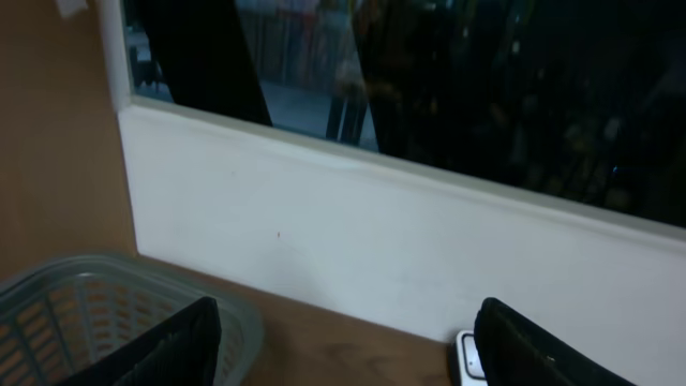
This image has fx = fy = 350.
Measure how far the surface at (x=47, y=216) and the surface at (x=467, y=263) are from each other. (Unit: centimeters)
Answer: 73.5 cm
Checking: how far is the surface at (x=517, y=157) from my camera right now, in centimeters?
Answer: 60.4 cm
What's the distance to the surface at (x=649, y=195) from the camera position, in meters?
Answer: 0.594 m
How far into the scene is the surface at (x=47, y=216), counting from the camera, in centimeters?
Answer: 56.3 cm
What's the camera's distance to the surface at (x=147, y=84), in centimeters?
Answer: 66.0 cm
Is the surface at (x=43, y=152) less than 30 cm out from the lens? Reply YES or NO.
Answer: NO
